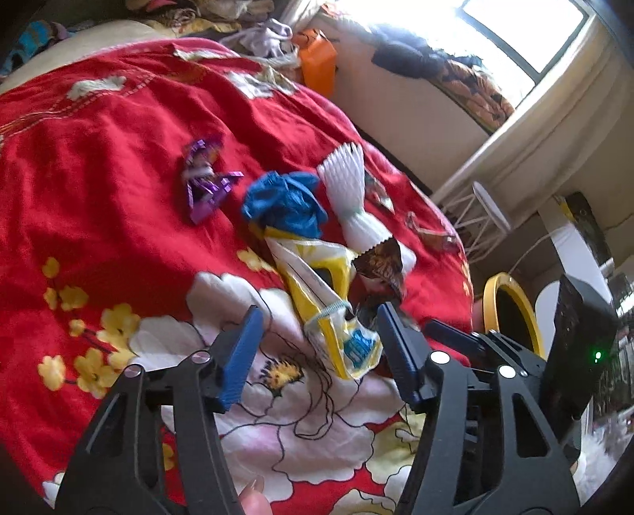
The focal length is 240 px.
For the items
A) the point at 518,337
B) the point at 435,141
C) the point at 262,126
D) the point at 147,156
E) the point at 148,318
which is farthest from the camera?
the point at 435,141

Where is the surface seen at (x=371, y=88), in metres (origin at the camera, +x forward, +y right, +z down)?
(1.265, 0.343, -1.032)

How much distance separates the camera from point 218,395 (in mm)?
62

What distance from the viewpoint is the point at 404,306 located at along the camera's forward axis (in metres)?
0.207

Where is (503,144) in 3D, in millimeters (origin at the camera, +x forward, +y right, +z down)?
(861, 931, -538)

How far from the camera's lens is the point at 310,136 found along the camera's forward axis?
266 millimetres

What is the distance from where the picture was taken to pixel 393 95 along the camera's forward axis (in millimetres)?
1219

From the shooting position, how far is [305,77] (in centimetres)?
112.5

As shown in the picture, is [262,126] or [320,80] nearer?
[262,126]

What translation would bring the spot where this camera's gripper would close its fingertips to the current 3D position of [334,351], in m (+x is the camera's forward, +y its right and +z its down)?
(-0.012, 0.009, 0.017)

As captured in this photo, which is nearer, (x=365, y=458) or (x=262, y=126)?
(x=365, y=458)

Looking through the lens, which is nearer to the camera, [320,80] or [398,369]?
[398,369]

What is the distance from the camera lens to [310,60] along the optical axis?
102.5cm

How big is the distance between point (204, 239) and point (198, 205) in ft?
0.077

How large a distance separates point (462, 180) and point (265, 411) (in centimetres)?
131.3

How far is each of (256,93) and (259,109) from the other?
0.201ft

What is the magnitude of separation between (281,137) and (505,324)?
0.537 metres

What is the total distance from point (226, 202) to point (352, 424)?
18.0 centimetres

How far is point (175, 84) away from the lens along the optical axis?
0.753 feet

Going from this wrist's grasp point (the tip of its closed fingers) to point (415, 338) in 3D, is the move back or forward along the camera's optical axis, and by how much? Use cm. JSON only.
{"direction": "back", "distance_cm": 3.8}

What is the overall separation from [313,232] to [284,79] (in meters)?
0.352

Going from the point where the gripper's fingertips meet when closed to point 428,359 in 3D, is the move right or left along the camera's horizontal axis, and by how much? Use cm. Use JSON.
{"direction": "right", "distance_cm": 4.1}

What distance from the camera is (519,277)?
102.4cm

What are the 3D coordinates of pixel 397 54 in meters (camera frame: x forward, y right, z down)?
(1.004, 0.464, -1.144)

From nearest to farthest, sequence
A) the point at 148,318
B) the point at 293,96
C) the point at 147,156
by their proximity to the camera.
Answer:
the point at 148,318 → the point at 147,156 → the point at 293,96

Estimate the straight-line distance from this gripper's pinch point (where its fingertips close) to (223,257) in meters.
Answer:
0.069

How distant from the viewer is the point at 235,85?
25.4 cm
